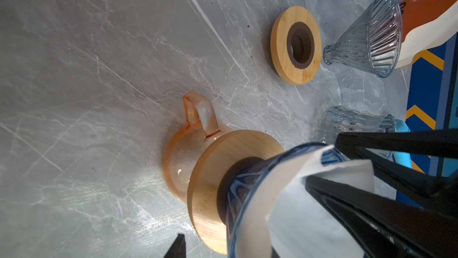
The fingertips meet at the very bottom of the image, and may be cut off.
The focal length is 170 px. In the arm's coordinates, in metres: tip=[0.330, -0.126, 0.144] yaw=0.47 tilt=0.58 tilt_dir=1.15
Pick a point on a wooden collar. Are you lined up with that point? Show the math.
Wooden collar: pixel (216, 182)
Going straight down, the gripper lands at: (198, 215)
Offset right in the image ≈ 0.013 m
Offset up in the image ≈ 0.021 m
Image right, in the arm's axes = (cos(yaw), sin(yaw)) = (cos(0.47), sin(0.47)) = (0.892, 0.453)
Image up, in the arm's axes = (-sin(yaw), cos(yaw)) = (-0.453, 0.892)
Move = offset right * image right + offset up * image up = 0.013 * (0.892, 0.453) + 0.021 * (-0.453, 0.892) = (0.002, 0.025) m
New position = tip + move = (0.330, -0.126) + (0.002, 0.025) = (0.332, -0.101) m
Distance to move = sqrt(0.002^2 + 0.025^2) = 0.025 m
Lined up (within 0.02 m)? 0.025 >= 0.02, so no
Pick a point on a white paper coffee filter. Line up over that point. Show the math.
White paper coffee filter: pixel (313, 208)
Going straight down, the gripper lands at: (198, 215)
Offset right in the image ≈ 0.077 m
Offset up in the image ≈ 0.004 m
Image right, in the arm's axes = (cos(yaw), sin(yaw)) = (cos(0.47), sin(0.47)) = (0.892, 0.453)
Image up, in the arm's axes = (-sin(yaw), cos(yaw)) = (-0.453, 0.892)
Move = offset right * image right + offset up * image up = 0.077 * (0.892, 0.453) + 0.004 * (-0.453, 0.892) = (0.067, 0.038) m
New position = tip + move = (0.330, -0.126) + (0.067, 0.038) = (0.397, -0.088) m
Distance to move = sqrt(0.067^2 + 0.038^2) = 0.077 m
Lined up before the move (within 0.02 m)? 0.077 >= 0.02, so no
